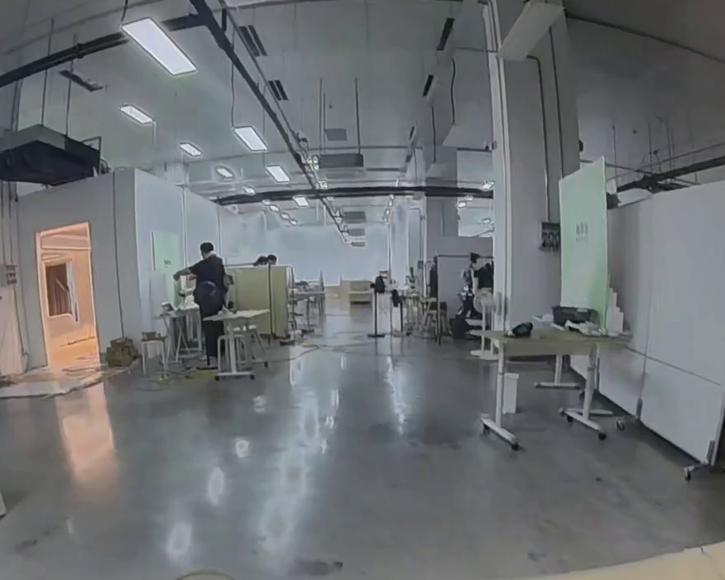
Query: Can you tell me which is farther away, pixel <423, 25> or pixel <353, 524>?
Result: Pixel <423, 25>
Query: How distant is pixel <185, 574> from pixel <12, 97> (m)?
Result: Around 7.16 meters
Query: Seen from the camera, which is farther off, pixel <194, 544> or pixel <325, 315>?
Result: Pixel <325, 315>
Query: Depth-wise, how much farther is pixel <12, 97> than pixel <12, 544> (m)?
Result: Around 3.82 meters
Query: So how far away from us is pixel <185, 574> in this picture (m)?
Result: Around 1.48 meters
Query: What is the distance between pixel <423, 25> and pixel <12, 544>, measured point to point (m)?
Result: Around 6.93 meters
